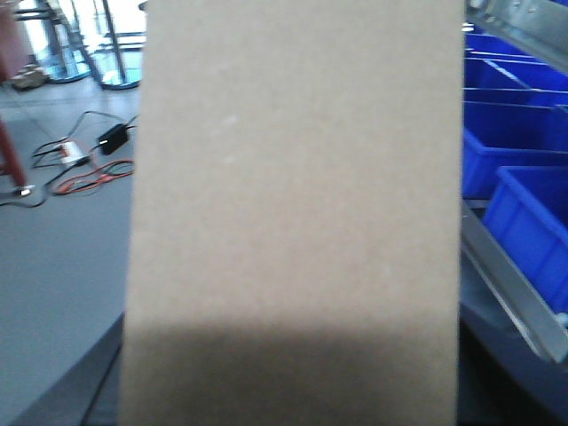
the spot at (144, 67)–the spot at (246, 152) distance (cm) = 2.3
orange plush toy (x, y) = Not in frame
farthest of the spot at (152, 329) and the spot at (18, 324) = spot at (18, 324)
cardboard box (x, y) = (293, 177)
